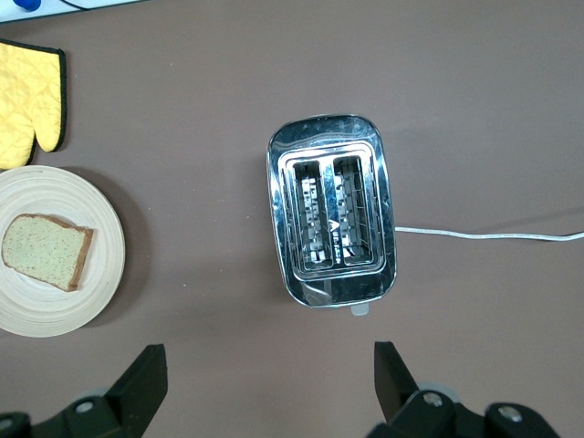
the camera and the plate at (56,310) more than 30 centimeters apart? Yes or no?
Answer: yes
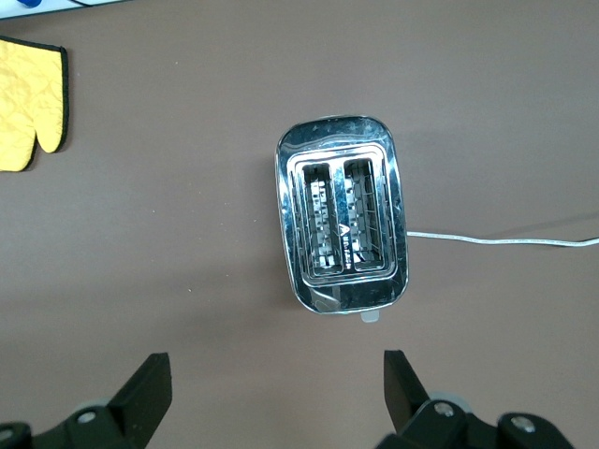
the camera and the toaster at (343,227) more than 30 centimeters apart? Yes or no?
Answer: yes
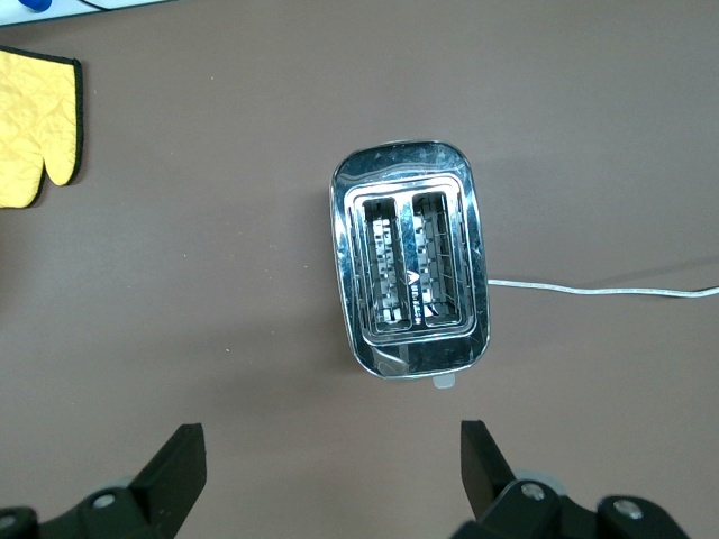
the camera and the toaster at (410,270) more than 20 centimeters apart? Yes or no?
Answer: yes
